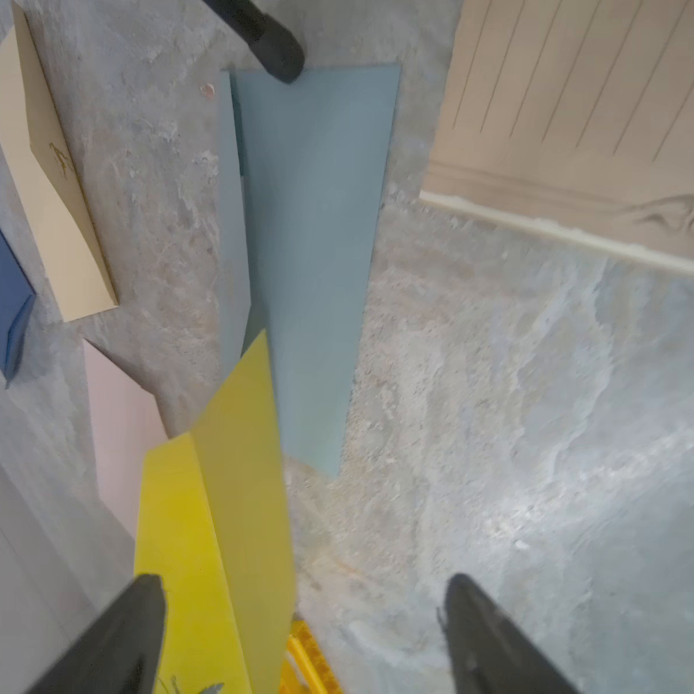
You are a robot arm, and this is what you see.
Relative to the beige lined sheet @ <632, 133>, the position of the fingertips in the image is lower.
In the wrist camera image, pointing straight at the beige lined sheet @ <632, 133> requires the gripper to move up.
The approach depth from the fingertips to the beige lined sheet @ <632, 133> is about 99mm.
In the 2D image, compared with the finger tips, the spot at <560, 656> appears lower.
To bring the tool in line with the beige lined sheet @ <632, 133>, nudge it right.
